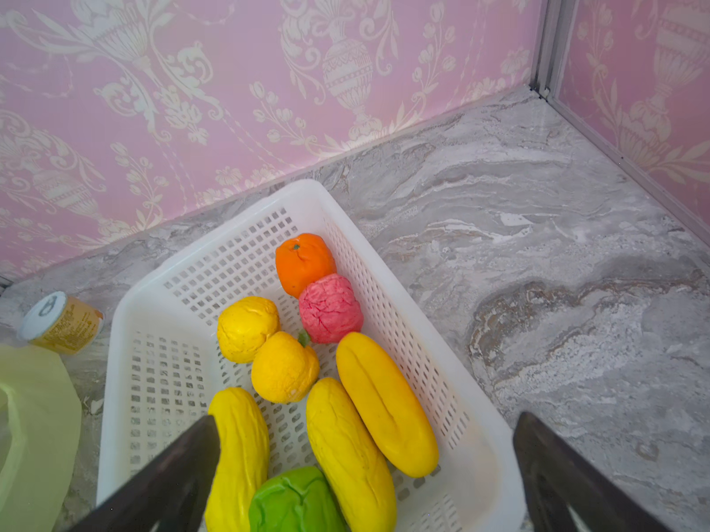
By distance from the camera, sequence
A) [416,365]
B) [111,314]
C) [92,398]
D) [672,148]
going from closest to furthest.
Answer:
[416,365], [672,148], [92,398], [111,314]

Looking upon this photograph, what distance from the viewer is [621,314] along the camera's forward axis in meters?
0.272

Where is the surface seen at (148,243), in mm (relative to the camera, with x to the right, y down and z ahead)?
(-397, -41, 588)

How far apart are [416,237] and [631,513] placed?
347 mm

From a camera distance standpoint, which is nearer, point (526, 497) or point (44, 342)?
point (526, 497)

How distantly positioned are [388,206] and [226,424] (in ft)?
1.048

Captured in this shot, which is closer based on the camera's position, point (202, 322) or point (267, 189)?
point (202, 322)

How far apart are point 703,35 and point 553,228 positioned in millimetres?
221

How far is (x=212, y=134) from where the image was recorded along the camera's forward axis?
52.0cm

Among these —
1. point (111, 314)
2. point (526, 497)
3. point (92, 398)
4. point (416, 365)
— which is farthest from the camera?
point (111, 314)

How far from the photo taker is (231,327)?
0.317 metres

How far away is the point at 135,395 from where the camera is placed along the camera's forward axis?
286 mm

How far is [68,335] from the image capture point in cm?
45.7

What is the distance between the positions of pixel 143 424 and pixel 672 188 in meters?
0.630

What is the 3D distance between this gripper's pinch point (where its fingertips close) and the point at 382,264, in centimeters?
17.2

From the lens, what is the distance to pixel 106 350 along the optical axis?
465mm

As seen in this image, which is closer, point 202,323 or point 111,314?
point 202,323

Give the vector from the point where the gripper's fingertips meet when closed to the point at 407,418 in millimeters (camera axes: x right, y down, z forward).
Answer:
(40, 63, 140)

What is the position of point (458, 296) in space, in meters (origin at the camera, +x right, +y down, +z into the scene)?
(0.116, 0.032, 0.332)

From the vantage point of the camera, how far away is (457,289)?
13.25 inches

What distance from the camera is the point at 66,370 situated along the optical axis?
1.527 feet

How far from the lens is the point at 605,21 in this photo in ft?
1.249

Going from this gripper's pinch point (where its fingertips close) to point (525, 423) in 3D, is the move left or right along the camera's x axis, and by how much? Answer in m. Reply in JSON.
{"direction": "right", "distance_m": 0.049}

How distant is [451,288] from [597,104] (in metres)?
0.375

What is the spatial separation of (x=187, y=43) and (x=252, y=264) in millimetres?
312

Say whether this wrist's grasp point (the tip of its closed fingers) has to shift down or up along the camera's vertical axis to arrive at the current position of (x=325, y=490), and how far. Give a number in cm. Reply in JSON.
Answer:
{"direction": "down", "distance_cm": 11.1}

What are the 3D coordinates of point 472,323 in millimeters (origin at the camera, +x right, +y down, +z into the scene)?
(124, 56, 311)
